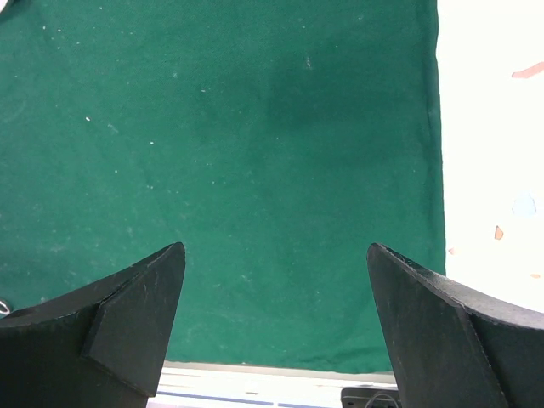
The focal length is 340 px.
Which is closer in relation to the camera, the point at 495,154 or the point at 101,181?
the point at 495,154

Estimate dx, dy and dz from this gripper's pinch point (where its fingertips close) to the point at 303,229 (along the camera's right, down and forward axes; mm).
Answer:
(18, -5, 77)

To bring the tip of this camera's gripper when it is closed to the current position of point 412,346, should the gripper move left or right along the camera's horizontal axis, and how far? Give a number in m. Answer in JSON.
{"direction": "right", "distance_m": 0.042}

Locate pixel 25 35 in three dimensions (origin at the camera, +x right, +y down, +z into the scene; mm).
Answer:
(-138, -95, 180)

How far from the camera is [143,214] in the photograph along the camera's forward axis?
24.3 centimetres

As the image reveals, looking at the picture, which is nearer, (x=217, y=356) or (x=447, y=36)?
(x=447, y=36)

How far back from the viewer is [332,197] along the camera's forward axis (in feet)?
0.684

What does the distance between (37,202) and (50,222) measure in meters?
0.019

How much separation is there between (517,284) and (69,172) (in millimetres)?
322

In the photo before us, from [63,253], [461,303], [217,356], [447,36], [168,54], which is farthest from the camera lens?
[217,356]

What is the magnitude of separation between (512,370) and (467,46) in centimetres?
14.5

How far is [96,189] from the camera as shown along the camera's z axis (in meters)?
0.237

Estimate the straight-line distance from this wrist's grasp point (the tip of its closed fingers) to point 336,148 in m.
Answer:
0.074

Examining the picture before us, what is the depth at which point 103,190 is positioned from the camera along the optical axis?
237 mm

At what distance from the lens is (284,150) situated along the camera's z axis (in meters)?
0.195

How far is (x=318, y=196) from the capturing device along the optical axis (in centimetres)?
21.0

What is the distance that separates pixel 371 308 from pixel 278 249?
0.091 meters

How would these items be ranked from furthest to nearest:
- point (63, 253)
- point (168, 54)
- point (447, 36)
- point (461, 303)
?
point (63, 253) → point (168, 54) → point (447, 36) → point (461, 303)

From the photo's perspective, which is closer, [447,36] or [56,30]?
[447,36]

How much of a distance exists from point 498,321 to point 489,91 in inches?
5.48

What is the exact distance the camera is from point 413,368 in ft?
0.327

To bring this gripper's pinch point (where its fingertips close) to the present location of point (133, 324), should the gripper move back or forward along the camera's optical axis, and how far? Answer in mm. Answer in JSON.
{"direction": "back", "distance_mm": 53}

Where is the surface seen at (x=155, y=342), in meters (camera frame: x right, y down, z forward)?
(-0.042, 0.046, 0.114)

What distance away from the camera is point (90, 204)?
24.7 cm

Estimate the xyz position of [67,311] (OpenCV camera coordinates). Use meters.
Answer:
(-0.047, 0.022, 0.073)

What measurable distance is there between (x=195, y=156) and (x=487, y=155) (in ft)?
0.547

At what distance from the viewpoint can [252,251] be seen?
0.807ft
